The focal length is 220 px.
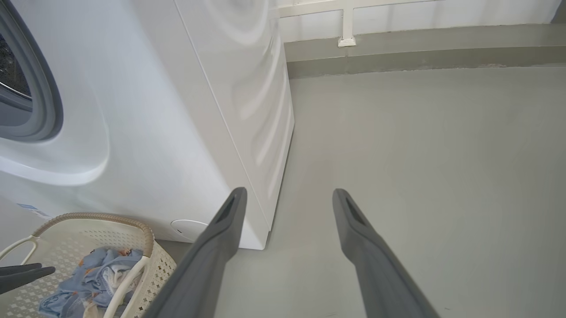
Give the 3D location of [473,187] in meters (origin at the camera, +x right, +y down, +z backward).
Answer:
(0.400, 0.059, -0.447)

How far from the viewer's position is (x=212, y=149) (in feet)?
0.766

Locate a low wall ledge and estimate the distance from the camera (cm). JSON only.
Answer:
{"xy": [420, 53], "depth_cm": 78.3}

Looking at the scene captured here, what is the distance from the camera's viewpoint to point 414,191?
466 millimetres

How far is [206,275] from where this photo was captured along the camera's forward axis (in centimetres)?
6.3

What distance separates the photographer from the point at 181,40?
0.598 feet

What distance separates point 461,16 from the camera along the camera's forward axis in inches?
33.04

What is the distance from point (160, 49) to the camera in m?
0.162

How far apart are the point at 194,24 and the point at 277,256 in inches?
15.27

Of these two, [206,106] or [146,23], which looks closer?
[146,23]

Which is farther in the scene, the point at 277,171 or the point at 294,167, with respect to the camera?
the point at 294,167

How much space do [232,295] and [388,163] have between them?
0.442 m

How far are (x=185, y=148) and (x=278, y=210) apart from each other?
12.25 inches

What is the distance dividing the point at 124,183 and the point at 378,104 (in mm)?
703

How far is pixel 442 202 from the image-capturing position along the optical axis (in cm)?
43.5

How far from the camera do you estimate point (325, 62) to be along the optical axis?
868mm

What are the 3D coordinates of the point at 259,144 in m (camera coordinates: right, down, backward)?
(-0.040, -0.025, -0.378)
